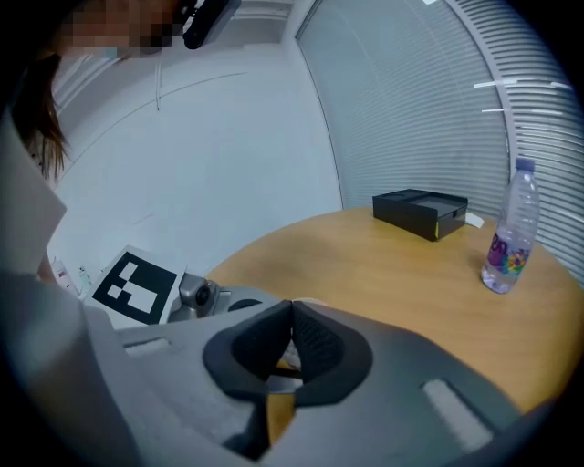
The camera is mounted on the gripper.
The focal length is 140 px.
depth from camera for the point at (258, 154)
The point at (258, 154) sits about 104.8 cm away.

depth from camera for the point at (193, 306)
The point at (193, 306) sits about 9.4 cm away.

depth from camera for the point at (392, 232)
The point at (392, 232) sits about 35.0 cm away.

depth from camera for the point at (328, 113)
The point at (328, 113) sits about 87.9 cm away.

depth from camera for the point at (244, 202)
The point at (244, 202) sits about 110.2 cm away.

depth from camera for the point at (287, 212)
The point at (287, 212) sits about 121.4 cm away.

